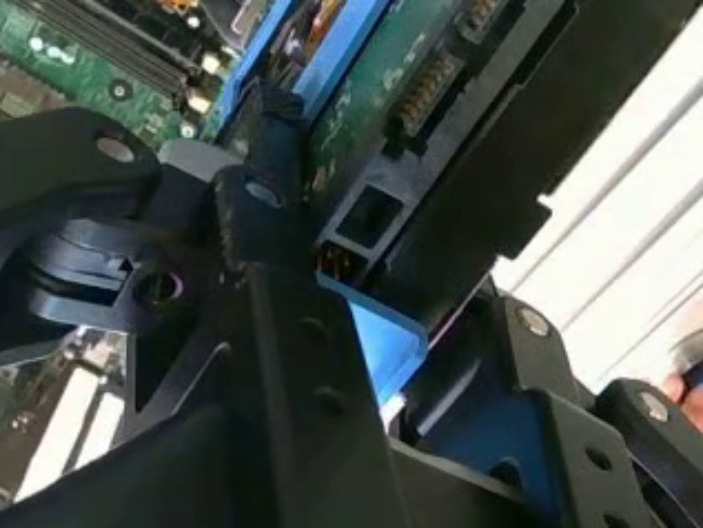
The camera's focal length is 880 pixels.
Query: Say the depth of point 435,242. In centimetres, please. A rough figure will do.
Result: 13 centimetres
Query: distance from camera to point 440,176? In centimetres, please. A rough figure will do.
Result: 12 centimetres
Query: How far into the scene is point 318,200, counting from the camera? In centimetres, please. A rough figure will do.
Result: 13 centimetres
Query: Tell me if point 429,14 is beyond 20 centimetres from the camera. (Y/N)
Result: N
